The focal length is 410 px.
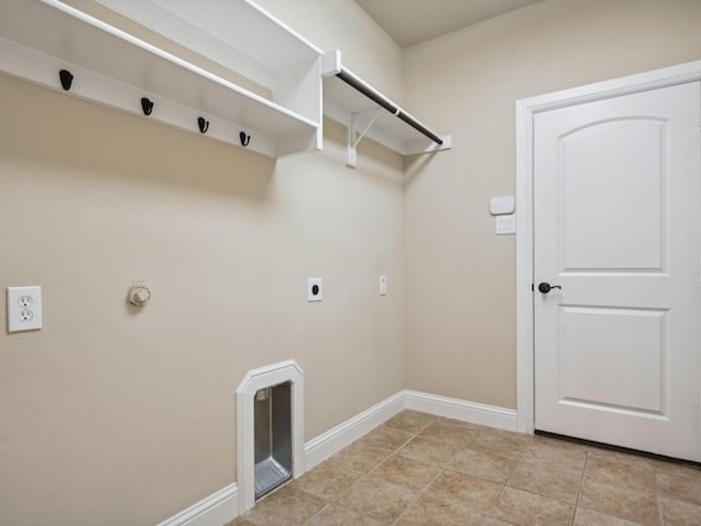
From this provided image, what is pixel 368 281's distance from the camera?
2.62 metres

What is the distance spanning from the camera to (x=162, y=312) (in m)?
1.43

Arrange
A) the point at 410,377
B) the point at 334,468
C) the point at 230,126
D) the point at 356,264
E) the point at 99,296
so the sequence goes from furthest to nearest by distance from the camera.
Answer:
the point at 410,377
the point at 356,264
the point at 334,468
the point at 230,126
the point at 99,296

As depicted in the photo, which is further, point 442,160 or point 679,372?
point 442,160

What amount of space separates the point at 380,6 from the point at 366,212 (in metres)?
1.26

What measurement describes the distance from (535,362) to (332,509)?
5.04 feet

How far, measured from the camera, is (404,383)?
302 cm

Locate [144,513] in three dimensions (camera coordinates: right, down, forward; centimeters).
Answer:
(-69, 84, 137)

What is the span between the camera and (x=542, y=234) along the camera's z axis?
8.41ft

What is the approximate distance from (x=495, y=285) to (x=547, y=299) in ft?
1.02

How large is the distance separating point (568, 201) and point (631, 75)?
0.73m

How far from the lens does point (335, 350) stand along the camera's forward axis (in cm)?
231

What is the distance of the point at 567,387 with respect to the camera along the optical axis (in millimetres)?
2489

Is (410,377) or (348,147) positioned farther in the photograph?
(410,377)

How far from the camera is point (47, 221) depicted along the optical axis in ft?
3.73

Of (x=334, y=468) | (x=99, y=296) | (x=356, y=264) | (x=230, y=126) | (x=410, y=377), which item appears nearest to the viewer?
(x=99, y=296)

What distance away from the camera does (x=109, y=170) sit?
1.28m

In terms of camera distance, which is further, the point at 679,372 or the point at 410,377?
the point at 410,377

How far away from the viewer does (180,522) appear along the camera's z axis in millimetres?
1474

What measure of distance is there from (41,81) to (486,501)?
2221mm

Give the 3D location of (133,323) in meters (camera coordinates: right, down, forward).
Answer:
(-0.72, 0.20, 1.35)

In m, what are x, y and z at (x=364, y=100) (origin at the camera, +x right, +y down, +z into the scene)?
(0.07, -0.85, 2.17)

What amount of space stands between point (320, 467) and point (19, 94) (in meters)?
1.95
